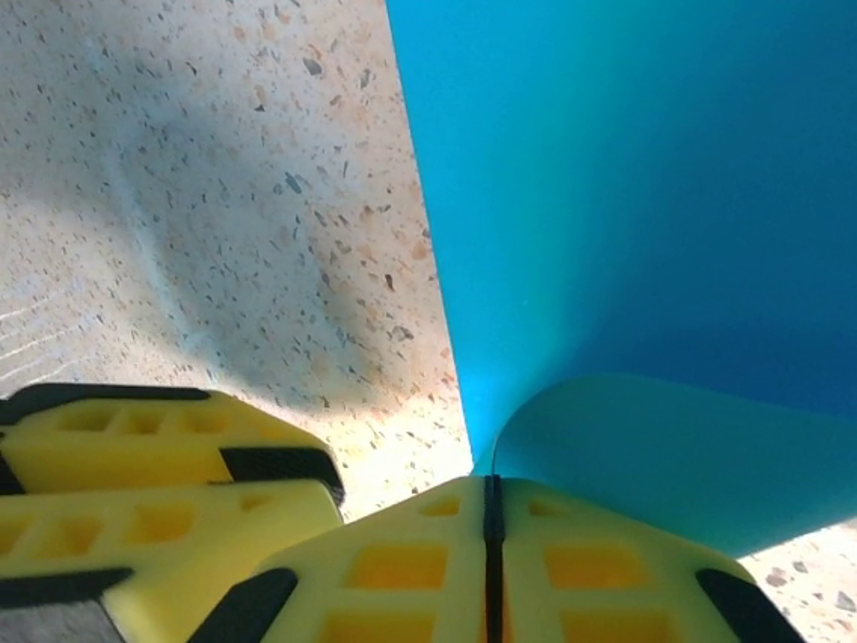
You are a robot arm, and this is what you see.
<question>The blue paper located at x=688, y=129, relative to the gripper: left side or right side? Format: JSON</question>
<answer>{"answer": "right"}</answer>
